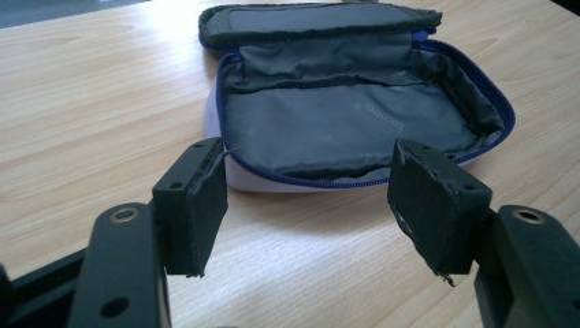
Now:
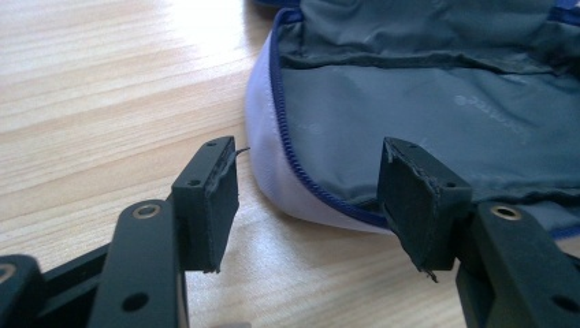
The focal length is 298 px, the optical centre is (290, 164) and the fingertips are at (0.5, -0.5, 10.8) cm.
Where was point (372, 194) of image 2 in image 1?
[294, 171]
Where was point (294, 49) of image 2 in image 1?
[239, 81]
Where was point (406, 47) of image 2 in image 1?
[320, 72]
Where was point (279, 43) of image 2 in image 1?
[226, 77]
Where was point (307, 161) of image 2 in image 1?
[245, 154]
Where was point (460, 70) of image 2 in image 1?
[358, 86]
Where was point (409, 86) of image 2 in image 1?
[322, 100]
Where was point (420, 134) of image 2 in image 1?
[328, 131]
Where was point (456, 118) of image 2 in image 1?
[354, 118]
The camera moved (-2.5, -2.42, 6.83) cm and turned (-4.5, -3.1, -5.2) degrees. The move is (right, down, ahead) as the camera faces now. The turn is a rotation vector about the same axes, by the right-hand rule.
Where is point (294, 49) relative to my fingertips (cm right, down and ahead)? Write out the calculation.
Match in image 1: (239, 81)
Lens distortion: small
Without the rotation = (239, 81) rotated by (4.5, 3.1, 5.2) degrees = (263, 52)
Parallax in x = 263 - 294 = -31 px
Pixels from centre = 263 - 290 = -27 px
Depth = (focal length * move right - pixels from centre * move ahead) / parallax = (298 * (-2.5) - (-27) * 6.83) / (-31) = (-745 - (-184.41)) / (-31) = -560.59 / (-31) = 18.1 cm
Right of the camera = (x - centre x) * depth / focal length = (294 - 290) * 18.1 / 298 = 0.2 cm
Down from the camera = (y - centre y) * depth / focal length = (49 - 164) * 18.1 / 298 = -7.0 cm
From the fingertips = (right, down, depth) - fingertips = (0.2, -7.0, 18.1) - (0.5, -0.5, 10.8) = (-0.3, -6.5, 7.3) cm
Between the fingers? no
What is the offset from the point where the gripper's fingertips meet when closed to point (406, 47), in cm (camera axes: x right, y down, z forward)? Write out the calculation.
Match in image 1: (320, 72)
Lens distortion: small
Without the rotation = (320, 72) rotated by (4.5, 3.1, 5.2) degrees = (347, 49)
Parallax in x = 347 - 406 = -59 px
Pixels from centre = 347 - 290 = 57 px
Depth = (focal length * move right - pixels from centre * move ahead) / parallax = (298 * (-2.5) - 57 * 6.83) / (-59) = (-745 - 389.31) / (-59) = -1134.31 / (-59) = 19.2 cm
Right of the camera = (x - centre x) * depth / focal length = (406 - 290) * 19.2 / 298 = 7.5 cm
Down from the camera = (y - centre y) * depth / focal length = (47 - 164) * 19.2 / 298 = -7.5 cm
From the fingertips = (right, down, depth) - fingertips = (7.5, -7.5, 19.2) - (0.5, -0.5, 10.8) = (7.0, -7.0, 8.4) cm
Between the fingers? no
